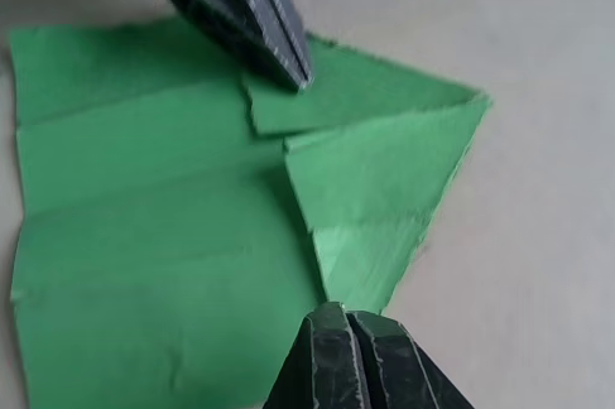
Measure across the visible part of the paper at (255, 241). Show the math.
True size ≈ 12.5 cm
Edge pixels: (19, 241), (419, 241)
Size in pixels = 419 - 19 = 400 px
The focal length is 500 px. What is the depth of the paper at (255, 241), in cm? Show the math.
Depth = focal length · true size / size in pixels = 500 · 12.5 / 400 = 15.6 cm
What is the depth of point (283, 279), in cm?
14.7
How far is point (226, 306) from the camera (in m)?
0.141
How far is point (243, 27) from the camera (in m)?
0.157
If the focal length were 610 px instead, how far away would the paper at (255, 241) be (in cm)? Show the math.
Depth = focal length · true size / size in pixels = 610 · 12.5 / 400 = 19.1 cm
